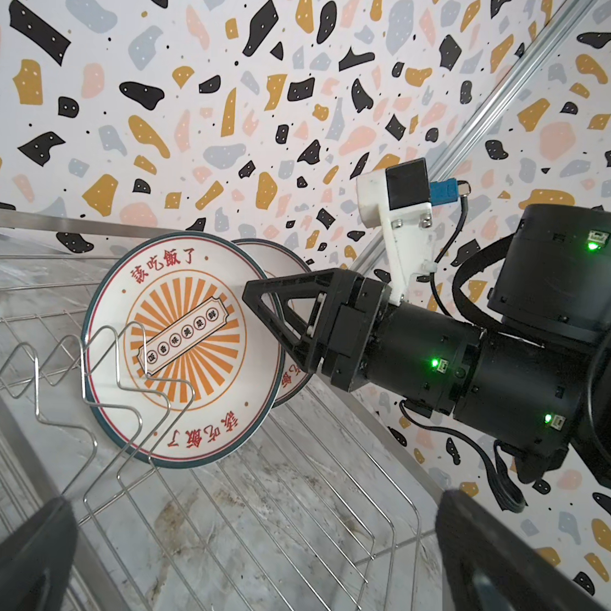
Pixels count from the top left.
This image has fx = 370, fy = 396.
Tell me which way the frontmost plate near (175,284) should move sideways to be centred in the frame.
Right
Lateral avoidance of the dish rack near (292,529): which direction should the gripper move?
Left
Picture the gripper moving 71 millimeters forward the way it points: would its fingertips end up past the dish rack near (292,529)?
No
Picture-wise, does getting the dish rack near (292,529) to the frontmost plate near (175,284) require moving it down or up?
Up
